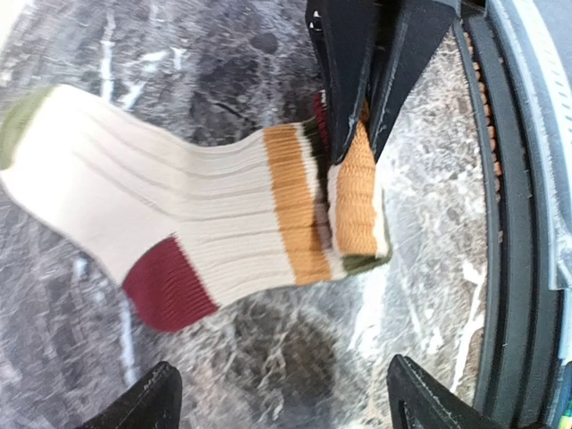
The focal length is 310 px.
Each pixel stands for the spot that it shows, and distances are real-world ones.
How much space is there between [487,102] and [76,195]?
255 mm

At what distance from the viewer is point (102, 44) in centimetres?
15.6

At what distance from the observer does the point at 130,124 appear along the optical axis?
0.148m

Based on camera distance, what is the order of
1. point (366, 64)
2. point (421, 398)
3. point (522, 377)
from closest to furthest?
point (421, 398), point (366, 64), point (522, 377)

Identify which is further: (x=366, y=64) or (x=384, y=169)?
(x=384, y=169)

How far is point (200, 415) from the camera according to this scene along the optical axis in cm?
12.6

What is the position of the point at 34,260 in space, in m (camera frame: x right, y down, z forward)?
(-0.139, 0.025, 0.134)

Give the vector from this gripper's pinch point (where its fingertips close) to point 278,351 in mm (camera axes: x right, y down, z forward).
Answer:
(-3, 9, 40)

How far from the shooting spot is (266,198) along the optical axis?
13.8cm

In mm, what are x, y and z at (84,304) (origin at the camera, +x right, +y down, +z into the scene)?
(-101, 46, 132)

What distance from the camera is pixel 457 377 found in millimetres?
131

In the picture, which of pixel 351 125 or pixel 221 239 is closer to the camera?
pixel 351 125

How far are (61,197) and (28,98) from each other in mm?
86

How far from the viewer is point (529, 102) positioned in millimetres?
157

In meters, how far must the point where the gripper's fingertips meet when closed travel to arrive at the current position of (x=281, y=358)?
0.042

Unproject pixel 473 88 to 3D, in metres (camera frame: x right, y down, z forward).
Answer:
(0.125, -0.082, 0.158)

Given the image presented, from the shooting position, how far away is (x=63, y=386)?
4.89 inches

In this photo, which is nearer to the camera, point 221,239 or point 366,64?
point 366,64

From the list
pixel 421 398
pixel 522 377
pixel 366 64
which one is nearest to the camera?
pixel 421 398

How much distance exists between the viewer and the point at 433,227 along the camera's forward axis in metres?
0.144

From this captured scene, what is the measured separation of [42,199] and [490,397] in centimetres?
28.6

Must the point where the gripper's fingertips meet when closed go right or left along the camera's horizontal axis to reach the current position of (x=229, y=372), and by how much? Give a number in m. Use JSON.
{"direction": "left", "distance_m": 0.026}

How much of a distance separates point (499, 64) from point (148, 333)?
0.279m

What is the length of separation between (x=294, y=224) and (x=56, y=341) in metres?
0.145

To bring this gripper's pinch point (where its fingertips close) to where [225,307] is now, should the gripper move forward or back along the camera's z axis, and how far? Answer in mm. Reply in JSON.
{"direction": "forward", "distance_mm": 43}

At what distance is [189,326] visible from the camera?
0.437 feet

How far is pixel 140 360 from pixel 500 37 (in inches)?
12.66
